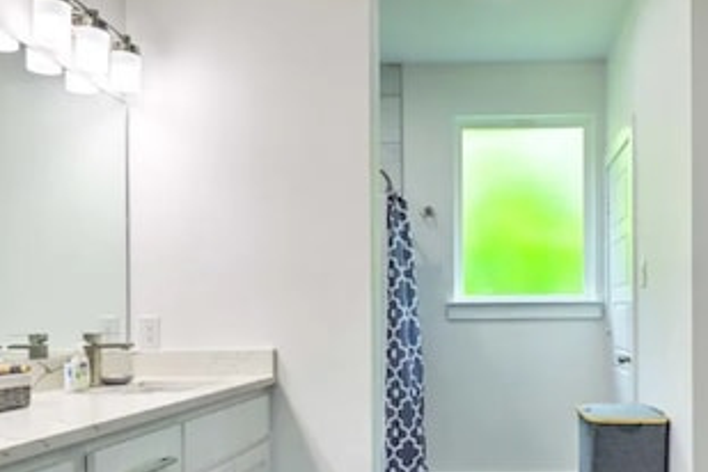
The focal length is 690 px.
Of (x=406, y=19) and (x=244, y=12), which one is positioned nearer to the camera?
(x=244, y=12)

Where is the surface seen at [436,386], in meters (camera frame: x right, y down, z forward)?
(0.48, 0.88, 3.96)

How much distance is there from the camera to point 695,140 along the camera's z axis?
2.13m

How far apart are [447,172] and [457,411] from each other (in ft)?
4.58

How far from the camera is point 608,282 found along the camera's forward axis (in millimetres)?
3769

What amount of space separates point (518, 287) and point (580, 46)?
4.52 ft

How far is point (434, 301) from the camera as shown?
4036 millimetres

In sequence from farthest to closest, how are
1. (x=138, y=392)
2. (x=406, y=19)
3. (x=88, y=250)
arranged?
(x=406, y=19) > (x=88, y=250) > (x=138, y=392)

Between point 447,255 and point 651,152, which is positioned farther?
point 447,255

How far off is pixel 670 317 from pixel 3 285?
2101 millimetres

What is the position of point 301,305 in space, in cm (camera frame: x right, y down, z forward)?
(-18, 25, 251)

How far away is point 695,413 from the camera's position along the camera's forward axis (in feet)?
6.64

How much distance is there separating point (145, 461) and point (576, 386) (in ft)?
9.13

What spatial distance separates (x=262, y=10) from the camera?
2.67 m

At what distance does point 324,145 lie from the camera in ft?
8.39

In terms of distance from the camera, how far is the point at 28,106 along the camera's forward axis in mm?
2275

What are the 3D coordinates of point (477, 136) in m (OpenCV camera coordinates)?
(0.75, -0.59, 4.17)

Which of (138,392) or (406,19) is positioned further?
(406,19)

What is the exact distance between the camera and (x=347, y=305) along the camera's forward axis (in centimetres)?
247

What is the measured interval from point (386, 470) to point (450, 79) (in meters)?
2.25

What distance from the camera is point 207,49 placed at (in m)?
2.70

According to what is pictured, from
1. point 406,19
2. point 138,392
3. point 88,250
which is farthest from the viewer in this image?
point 406,19

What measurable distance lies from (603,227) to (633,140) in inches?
38.7
